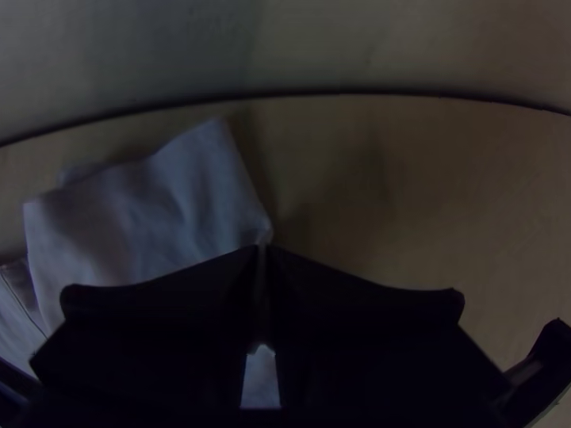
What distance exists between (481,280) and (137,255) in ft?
0.596

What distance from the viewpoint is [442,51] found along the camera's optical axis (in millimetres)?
116

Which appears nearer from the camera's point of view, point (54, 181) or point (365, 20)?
point (365, 20)

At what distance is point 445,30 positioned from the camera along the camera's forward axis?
10.0 cm

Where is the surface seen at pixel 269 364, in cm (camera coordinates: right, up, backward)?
(-0.6, -7.0, -11.2)

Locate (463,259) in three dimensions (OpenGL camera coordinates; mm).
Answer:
(96, -27, -123)

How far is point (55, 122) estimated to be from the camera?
14.1 cm

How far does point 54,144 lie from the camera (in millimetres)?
134

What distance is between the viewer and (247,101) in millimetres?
138

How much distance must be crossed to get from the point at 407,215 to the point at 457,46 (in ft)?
0.334

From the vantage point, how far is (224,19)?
3.82 inches

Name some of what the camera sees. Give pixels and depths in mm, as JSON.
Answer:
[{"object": "pale wall", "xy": [358, 47], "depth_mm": 119}, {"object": "wooden table", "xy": [454, 230], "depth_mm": 126}, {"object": "t-shirt", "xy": [136, 215], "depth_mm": 117}]

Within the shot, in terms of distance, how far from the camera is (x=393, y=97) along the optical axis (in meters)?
0.138

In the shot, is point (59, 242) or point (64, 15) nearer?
point (64, 15)

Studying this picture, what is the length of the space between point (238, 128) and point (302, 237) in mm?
64

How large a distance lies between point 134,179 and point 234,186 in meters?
0.052

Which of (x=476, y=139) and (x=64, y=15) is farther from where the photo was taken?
(x=476, y=139)

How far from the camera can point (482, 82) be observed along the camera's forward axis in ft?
0.446
